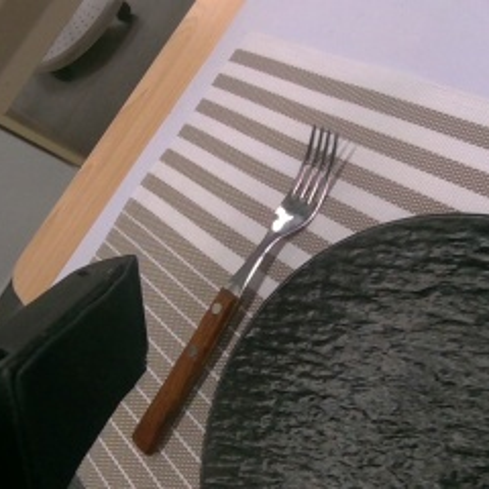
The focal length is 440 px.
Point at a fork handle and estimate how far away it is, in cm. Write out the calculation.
Location: (166, 408)
Endpoints: (141, 448), (233, 294)
Size in pixels = √((233 − 141)² + (448 − 294)²) = 179 px
Real size ≈ 9.8 cm
Depth = focal length × real size / size in pixels = 440 × 9.8 / 179 = 24.1 cm
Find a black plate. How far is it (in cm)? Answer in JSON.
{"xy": [402, 384], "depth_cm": 18.9}
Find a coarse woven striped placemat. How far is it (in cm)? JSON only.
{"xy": [453, 151], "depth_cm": 22.5}
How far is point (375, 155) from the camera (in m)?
0.245
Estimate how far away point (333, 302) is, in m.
0.207
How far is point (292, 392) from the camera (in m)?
0.202
